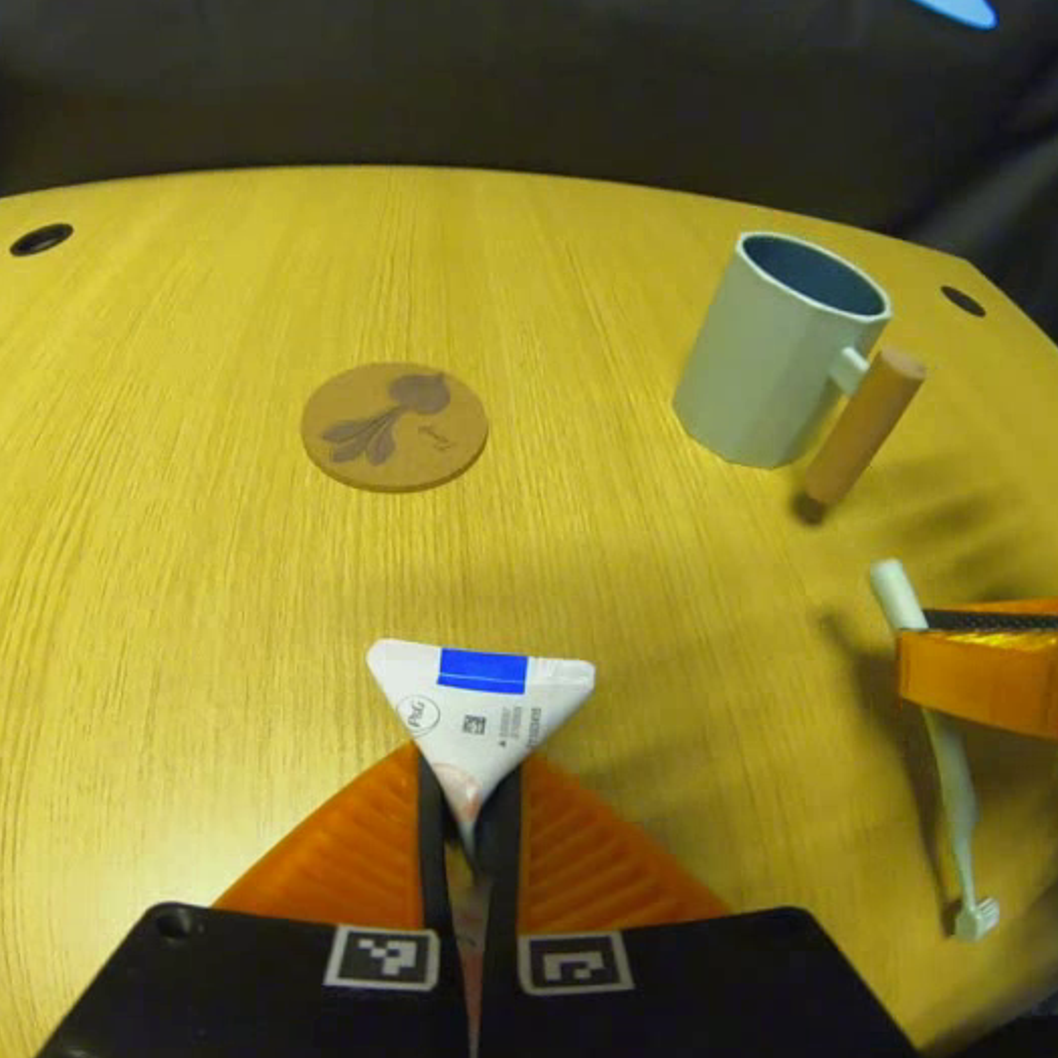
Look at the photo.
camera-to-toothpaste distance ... 130 mm.
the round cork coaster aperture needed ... 87 mm.
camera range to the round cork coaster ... 298 mm.
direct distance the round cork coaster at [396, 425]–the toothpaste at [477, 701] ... 193 mm.
